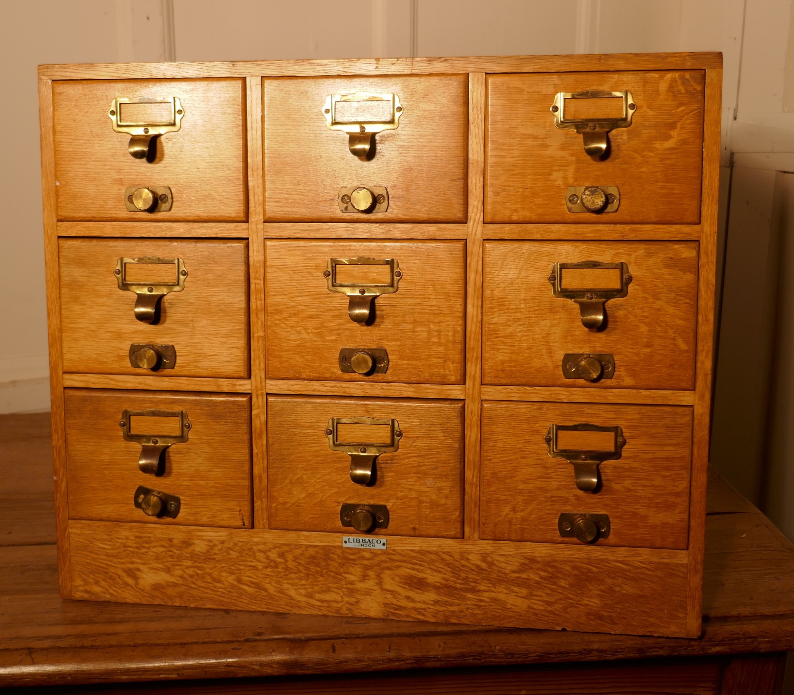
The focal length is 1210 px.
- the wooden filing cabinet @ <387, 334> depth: 900 mm
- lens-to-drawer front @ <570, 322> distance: 883 mm
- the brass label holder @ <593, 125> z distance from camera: 853 mm
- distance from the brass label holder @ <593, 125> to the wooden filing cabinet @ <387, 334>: 212 mm
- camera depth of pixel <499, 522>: 911 mm
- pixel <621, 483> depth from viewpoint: 895 mm
